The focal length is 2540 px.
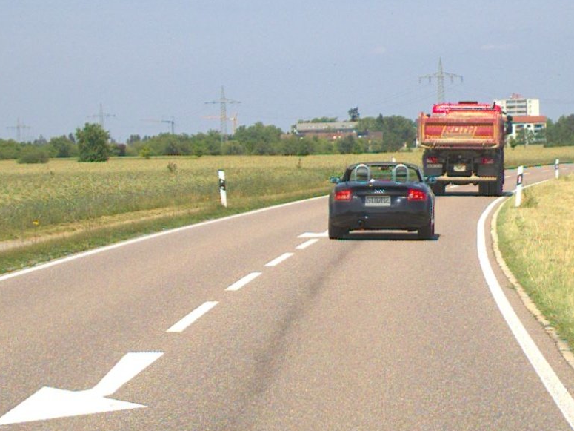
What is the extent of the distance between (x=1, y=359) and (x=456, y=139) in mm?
61671

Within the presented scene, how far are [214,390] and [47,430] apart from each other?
2.26m

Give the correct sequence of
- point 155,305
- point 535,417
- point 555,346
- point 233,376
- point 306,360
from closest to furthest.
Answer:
point 535,417 → point 233,376 → point 306,360 → point 555,346 → point 155,305

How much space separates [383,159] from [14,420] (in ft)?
93.6

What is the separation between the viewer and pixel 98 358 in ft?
59.4

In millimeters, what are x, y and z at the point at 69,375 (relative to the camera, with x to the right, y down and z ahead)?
(-1434, 1049, 16844)

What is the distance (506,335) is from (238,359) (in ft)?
10.1

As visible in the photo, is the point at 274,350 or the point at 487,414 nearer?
the point at 487,414

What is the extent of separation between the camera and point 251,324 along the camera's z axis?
70.6 ft

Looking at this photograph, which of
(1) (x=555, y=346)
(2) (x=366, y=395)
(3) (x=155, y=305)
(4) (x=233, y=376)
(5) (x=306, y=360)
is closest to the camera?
(2) (x=366, y=395)

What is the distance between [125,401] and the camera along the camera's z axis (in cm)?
1511

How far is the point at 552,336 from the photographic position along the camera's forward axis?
2021 centimetres

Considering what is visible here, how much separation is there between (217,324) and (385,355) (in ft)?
10.9

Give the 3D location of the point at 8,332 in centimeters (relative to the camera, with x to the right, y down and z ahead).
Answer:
(-227, 95, 2080)

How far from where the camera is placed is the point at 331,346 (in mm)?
19204

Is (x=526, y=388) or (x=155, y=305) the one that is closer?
(x=526, y=388)

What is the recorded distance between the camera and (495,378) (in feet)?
55.1

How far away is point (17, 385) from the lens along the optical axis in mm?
16159

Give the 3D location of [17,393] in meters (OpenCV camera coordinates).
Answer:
(-1.64, 1.08, 15.58)

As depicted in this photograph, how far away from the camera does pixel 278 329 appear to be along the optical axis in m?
20.9

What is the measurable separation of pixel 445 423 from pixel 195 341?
19.0 ft

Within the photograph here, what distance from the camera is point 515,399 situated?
15.4 metres

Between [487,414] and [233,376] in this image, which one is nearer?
[487,414]
